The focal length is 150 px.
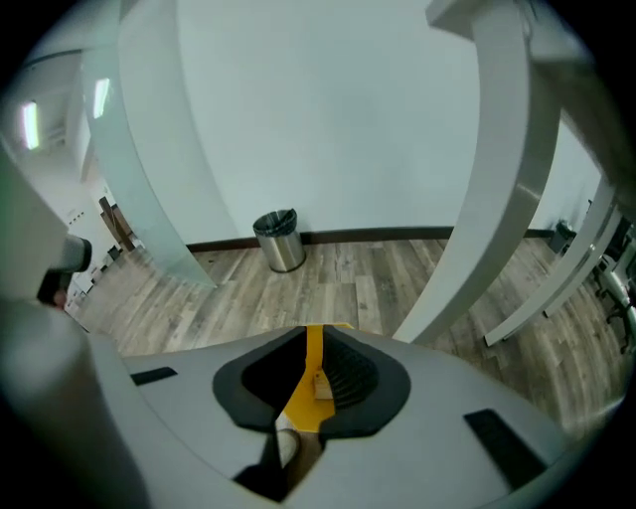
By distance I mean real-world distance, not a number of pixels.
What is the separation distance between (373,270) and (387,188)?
0.462 meters

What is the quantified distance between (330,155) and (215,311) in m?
1.046

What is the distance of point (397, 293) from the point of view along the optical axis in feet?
2.153

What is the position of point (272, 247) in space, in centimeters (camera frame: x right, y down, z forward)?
(-23.1, -2.5, 76.7)

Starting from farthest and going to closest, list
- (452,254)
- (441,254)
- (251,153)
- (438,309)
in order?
(441,254) > (251,153) > (438,309) > (452,254)

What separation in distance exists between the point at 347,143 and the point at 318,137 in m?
0.143

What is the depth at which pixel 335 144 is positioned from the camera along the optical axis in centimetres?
64.1

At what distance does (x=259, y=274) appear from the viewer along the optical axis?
89.4 centimetres

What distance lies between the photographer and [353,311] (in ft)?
2.074

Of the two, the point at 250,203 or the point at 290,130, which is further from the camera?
the point at 250,203

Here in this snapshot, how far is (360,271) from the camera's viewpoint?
79.5 centimetres

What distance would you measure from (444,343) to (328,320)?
507 mm

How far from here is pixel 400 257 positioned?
2.689 feet

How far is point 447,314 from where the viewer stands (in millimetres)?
158

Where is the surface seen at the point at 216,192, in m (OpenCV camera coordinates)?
(-0.678, -0.400, 0.861)

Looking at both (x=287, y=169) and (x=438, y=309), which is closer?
(x=438, y=309)

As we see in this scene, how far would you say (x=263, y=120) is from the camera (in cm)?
58.5

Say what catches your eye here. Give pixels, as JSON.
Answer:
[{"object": "yellow can", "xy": [306, 410]}, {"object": "small tan scrap", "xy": [321, 387]}]
